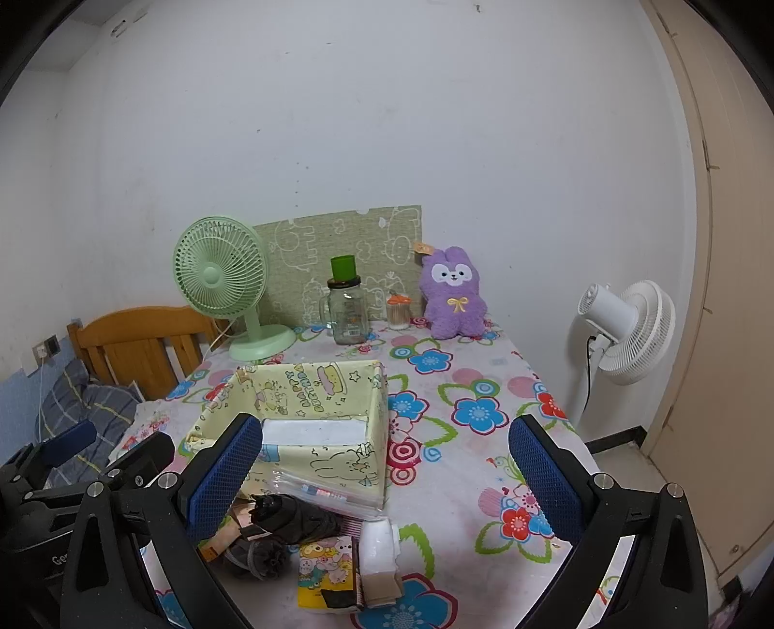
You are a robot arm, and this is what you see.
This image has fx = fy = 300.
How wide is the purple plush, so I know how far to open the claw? 11.7 cm
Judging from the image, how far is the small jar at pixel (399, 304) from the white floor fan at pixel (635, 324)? About 59.7 cm apart.
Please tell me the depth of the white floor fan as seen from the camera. The white floor fan sits about 54.1 cm away.
